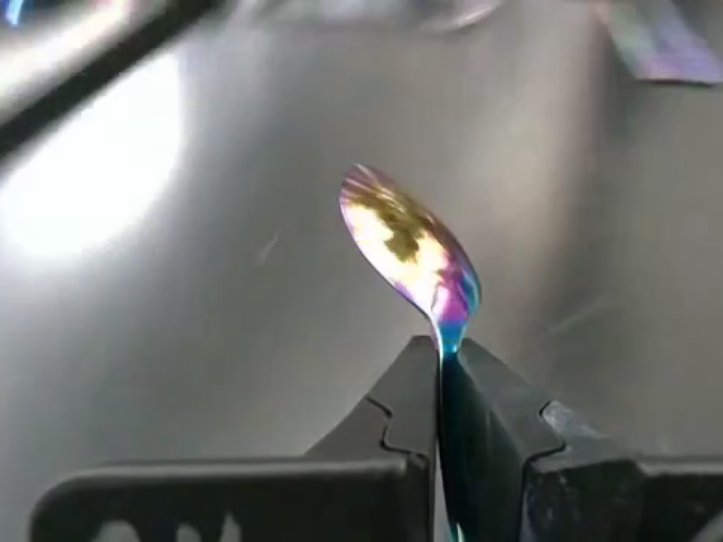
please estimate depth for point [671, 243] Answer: 191 millimeters
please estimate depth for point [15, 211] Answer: 265 millimeters
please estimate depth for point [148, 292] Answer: 215 millimeters
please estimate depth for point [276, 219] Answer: 233 millimeters
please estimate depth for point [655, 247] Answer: 191 millimeters
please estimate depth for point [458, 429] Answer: 87 millimeters
